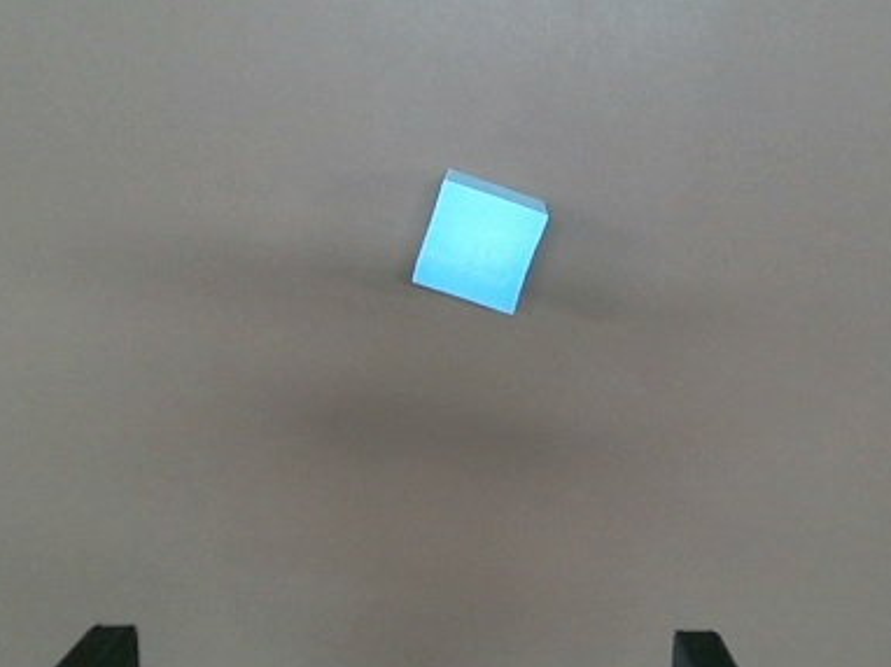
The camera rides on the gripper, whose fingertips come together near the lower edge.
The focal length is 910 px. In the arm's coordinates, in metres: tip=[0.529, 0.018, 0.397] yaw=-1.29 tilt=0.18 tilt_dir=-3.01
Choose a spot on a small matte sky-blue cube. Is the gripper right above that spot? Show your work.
Small matte sky-blue cube: pixel (483, 236)
Where the gripper would land: (464, 247)
Error right in the picture: about 0.011 m
Error up in the picture: about 0.006 m
Picture right, in the arm's axes = (cos(yaw), sin(yaw)) = (cos(-1.29), sin(-1.29)) = (0.277, -0.961)
Picture up, in the arm's axes = (-sin(yaw), cos(yaw)) = (0.961, 0.277)
Move = error right * picture right + error up * picture up = 0.011 * (0.277, -0.961) + 0.006 * (0.961, 0.277) = (0.009, -0.009) m
Target = tip + move = (0.529, 0.018) + (0.009, -0.009) = (0.538, 0.009) m
Length of the move = sqrt(0.009^2 + (-0.009)^2) = 0.013 m
Lined up (within 0.02 m)? 0.013 < 0.02, so yes
